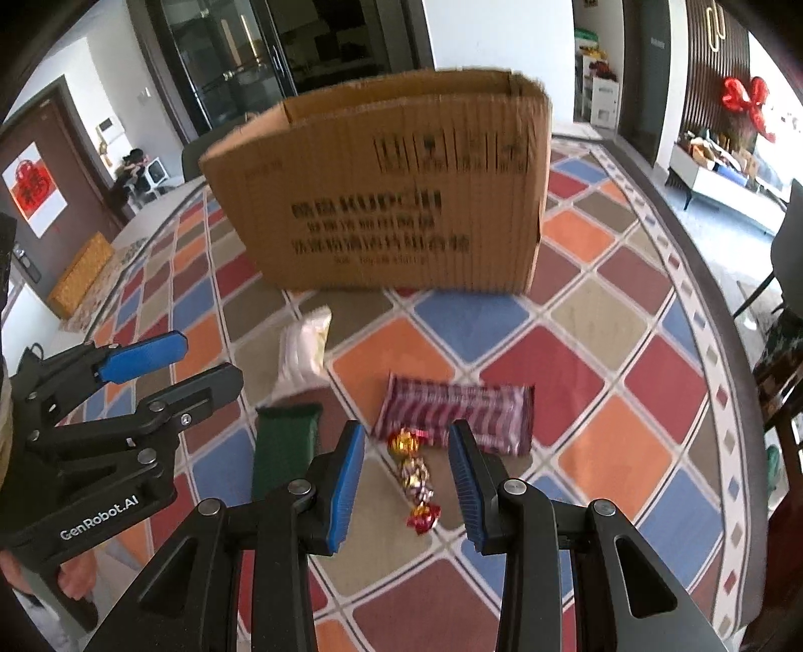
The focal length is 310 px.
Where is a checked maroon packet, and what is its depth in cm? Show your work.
Position in the image: (497, 415)
Endpoints: (381, 408), (532, 422)
Size in the image = √((532 − 381)² + (422 − 408)²) = 152 px
Physical size ≈ 9.3 cm
Distance = focal length × physical size ÷ size in the image = 310 × 9.3 ÷ 152 = 19.0 cm
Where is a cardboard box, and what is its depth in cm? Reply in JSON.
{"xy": [411, 179], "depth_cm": 15.6}
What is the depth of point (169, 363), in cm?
14.2
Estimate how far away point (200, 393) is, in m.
0.109
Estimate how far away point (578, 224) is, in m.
0.265
